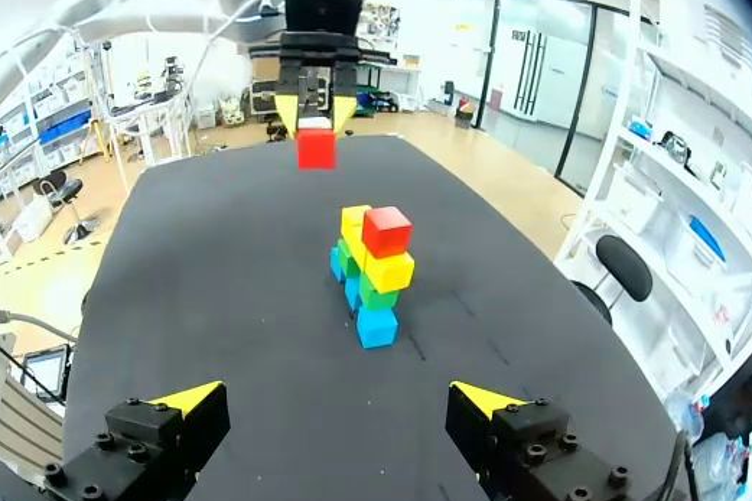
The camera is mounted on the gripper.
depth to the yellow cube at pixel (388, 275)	25 cm
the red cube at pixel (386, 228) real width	4 cm
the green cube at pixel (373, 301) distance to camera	28 cm
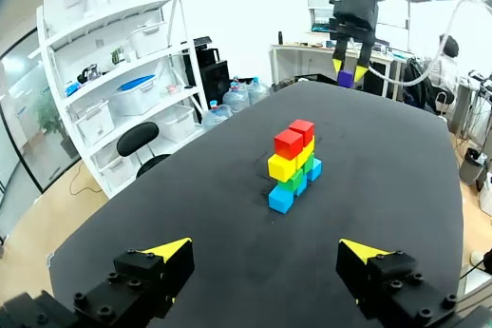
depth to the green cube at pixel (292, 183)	31 cm
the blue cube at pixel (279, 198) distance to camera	31 cm
